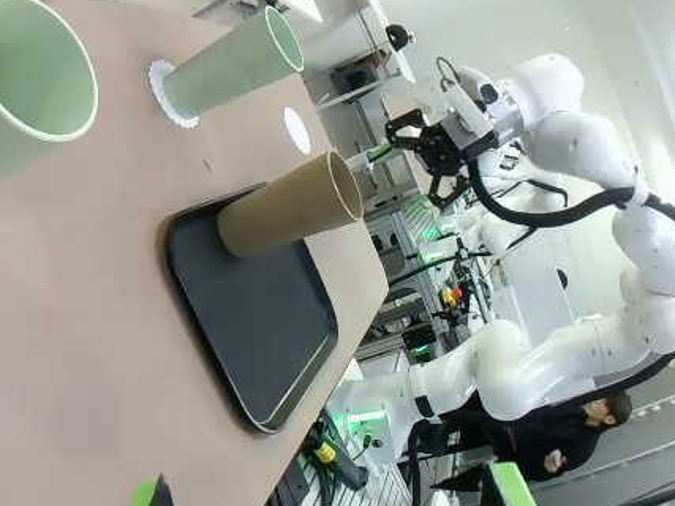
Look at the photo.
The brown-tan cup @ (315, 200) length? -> 16.6 cm
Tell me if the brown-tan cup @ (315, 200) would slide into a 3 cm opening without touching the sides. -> no
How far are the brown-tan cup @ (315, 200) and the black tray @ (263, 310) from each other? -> 16.6 cm
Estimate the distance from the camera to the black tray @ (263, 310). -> 69.4 cm
